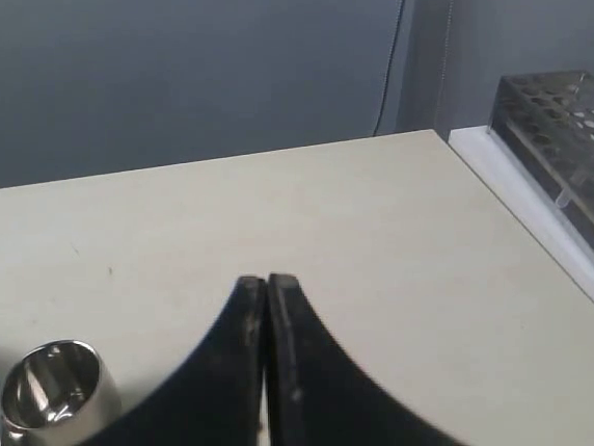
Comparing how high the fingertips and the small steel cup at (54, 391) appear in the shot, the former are higher.
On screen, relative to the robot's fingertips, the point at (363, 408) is lower.
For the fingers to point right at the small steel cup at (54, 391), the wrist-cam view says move down.
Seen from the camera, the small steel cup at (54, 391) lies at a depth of 15 in.
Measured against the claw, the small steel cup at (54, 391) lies left.
